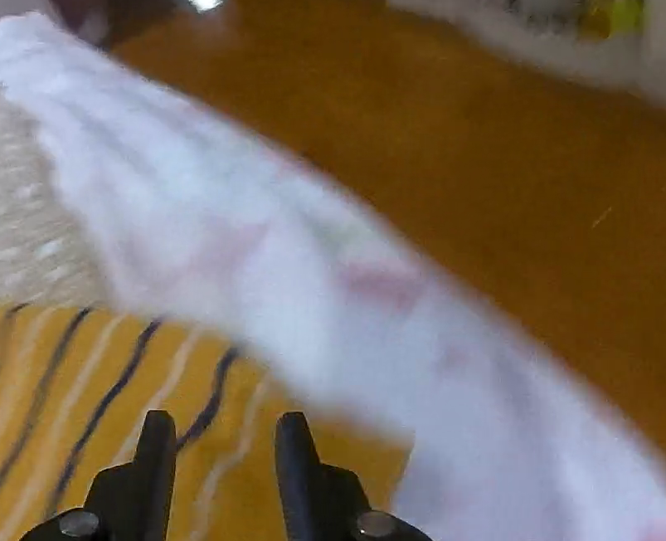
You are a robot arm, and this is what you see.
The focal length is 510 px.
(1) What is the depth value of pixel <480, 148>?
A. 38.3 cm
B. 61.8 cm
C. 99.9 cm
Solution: C
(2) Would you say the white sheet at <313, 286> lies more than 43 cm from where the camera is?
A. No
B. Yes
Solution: A
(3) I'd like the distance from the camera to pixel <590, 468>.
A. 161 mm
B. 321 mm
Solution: A
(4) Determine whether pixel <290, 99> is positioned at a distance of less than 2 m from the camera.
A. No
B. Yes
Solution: B
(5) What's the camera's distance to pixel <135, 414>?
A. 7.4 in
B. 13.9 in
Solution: A
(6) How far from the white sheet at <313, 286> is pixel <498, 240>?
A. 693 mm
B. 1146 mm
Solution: A
